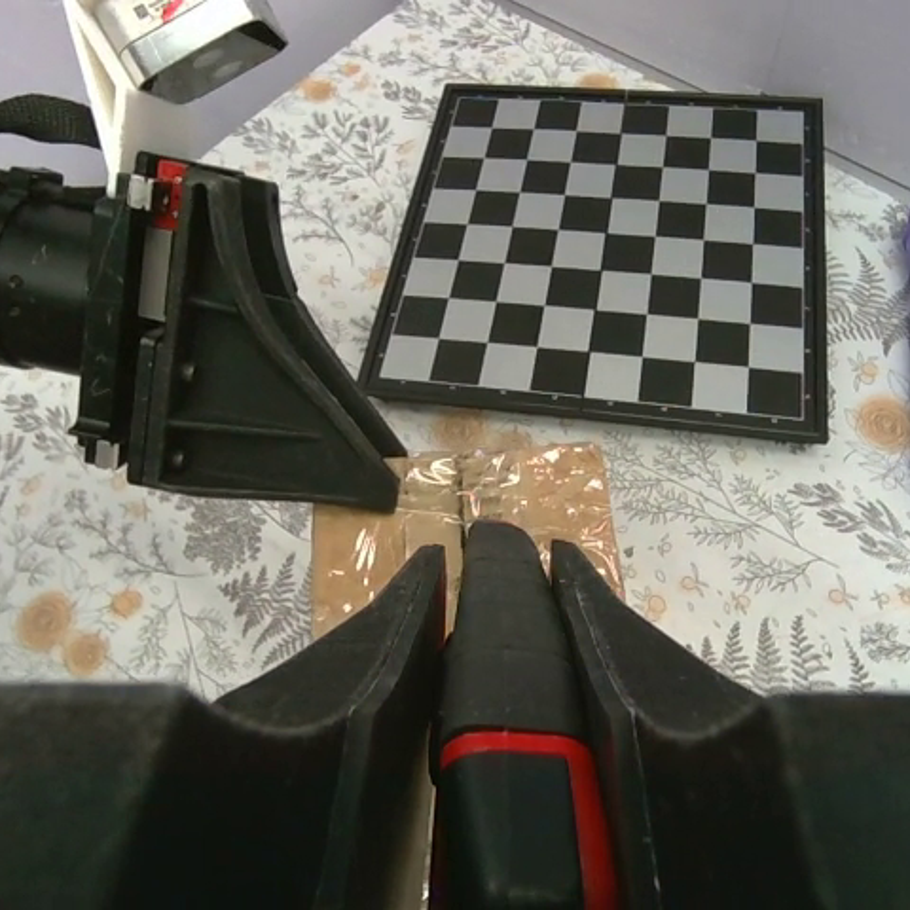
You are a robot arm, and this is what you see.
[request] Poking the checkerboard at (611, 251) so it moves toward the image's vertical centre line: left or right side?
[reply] Right.
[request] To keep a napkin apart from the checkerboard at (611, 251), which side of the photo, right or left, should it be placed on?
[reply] Left.
